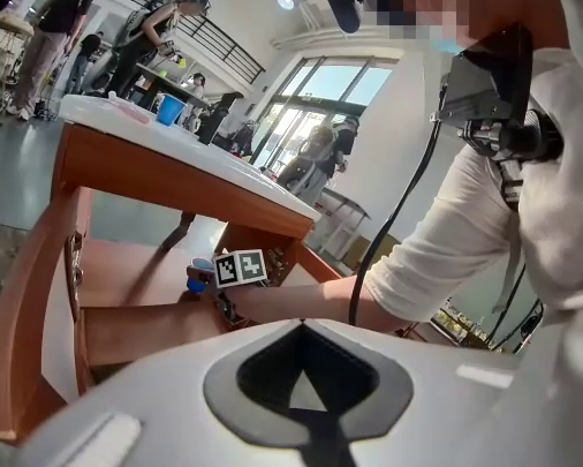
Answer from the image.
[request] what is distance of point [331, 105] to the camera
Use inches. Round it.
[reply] 134 inches, roughly.
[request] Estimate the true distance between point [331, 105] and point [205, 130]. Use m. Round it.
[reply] Roughly 4.09 meters.
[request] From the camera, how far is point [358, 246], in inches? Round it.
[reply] I'd estimate 95 inches.
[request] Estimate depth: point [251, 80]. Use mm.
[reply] I'd say 4650 millimeters.
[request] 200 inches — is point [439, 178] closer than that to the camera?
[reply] Yep
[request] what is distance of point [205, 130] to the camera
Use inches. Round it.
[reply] Looks like 19 inches.
